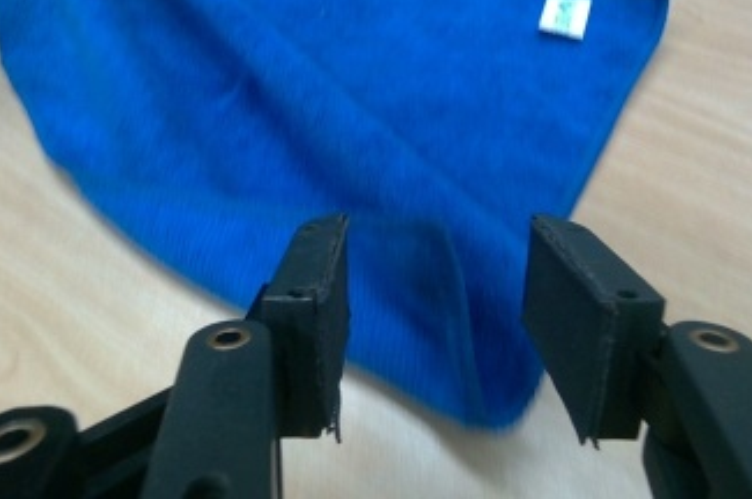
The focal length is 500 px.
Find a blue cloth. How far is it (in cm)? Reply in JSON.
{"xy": [267, 86], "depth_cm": 19.8}
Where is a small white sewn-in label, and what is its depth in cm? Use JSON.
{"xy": [568, 8], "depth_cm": 23.7}
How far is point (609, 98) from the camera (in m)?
0.20
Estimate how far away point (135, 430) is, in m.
0.06
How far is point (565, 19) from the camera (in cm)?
23.2
